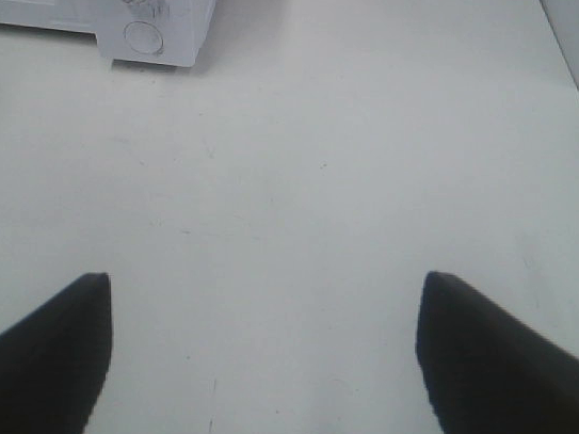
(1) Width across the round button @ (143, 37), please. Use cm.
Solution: approx. 3.4 centimetres
